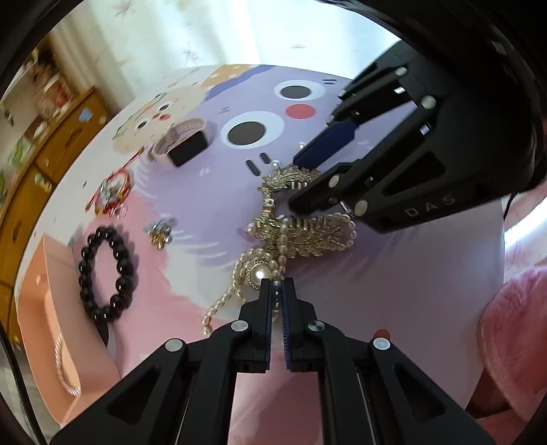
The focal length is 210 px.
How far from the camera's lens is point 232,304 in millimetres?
131

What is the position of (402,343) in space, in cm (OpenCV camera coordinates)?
(8.7, 7.4, 10.5)

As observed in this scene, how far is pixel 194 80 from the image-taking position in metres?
0.30

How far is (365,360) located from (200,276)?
0.12 meters

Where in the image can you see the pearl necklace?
[236, 274]

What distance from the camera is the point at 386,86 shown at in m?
0.09

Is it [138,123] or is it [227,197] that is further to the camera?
[138,123]

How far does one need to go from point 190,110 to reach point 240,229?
209 millimetres

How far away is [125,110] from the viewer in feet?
0.99

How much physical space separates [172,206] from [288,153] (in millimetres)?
113

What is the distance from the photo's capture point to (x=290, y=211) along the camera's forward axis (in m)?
0.15

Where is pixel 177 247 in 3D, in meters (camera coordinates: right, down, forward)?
(-0.074, 0.012, 0.153)

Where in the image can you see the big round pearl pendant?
[258, 274]

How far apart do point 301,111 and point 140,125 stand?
0.807ft

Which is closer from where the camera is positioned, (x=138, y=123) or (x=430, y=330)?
(x=430, y=330)

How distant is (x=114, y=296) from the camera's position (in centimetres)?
12.8

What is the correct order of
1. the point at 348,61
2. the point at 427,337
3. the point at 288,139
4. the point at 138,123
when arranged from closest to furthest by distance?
the point at 427,337, the point at 288,139, the point at 348,61, the point at 138,123

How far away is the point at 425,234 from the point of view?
0.438 feet

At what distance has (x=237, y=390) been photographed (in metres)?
0.11
